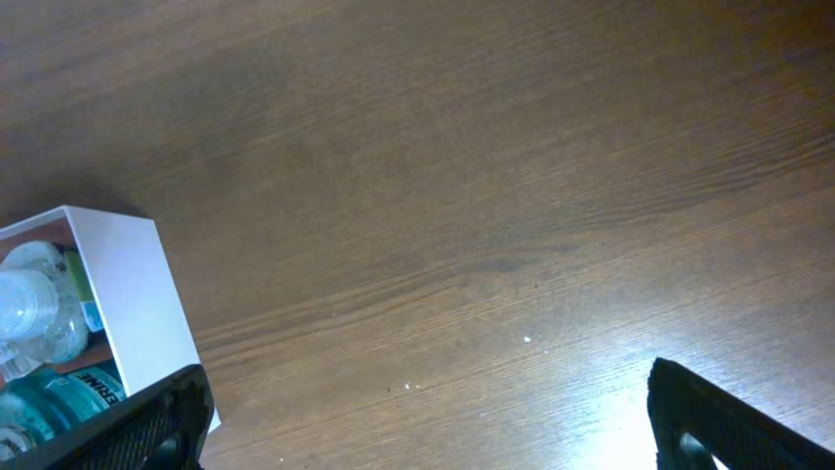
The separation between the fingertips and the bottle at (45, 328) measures 28.0 cm.
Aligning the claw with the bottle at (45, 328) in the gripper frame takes 22.8 cm left and 8.9 cm down.
